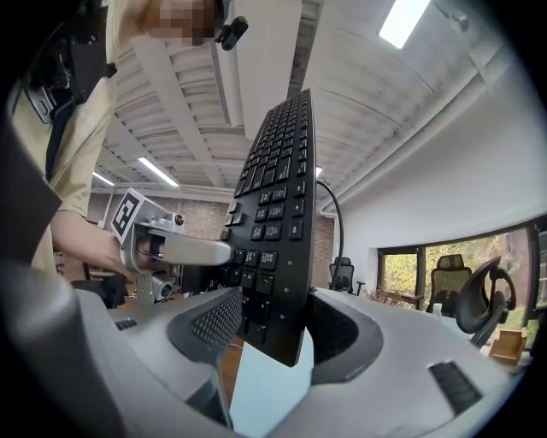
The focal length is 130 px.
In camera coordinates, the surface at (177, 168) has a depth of 2.94 m.
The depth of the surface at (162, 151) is 2.32 m.
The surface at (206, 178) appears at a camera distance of 3.43 m.
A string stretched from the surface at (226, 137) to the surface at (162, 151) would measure 1.83 m.
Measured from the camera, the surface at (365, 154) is 2.02 m away.
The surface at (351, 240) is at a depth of 2.96 m.
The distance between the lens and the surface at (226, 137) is 2.06 m.
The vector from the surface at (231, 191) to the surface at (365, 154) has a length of 3.16 m.
